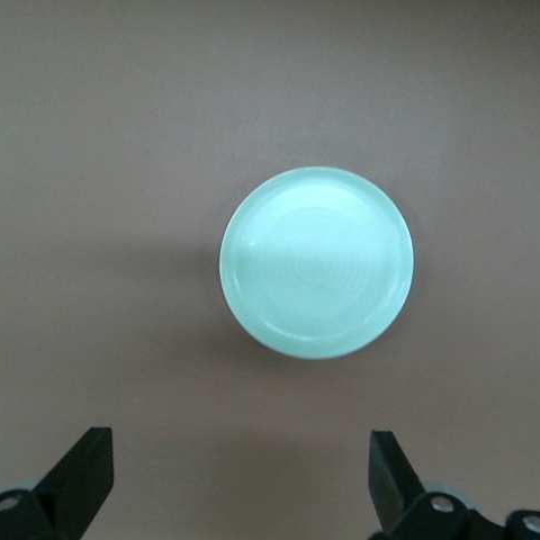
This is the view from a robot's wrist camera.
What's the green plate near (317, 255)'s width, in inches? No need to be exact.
The green plate near (317, 255) has a width of 7 inches.
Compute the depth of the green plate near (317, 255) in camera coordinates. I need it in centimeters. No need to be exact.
The green plate near (317, 255) appears at a camera distance of 43 centimeters.
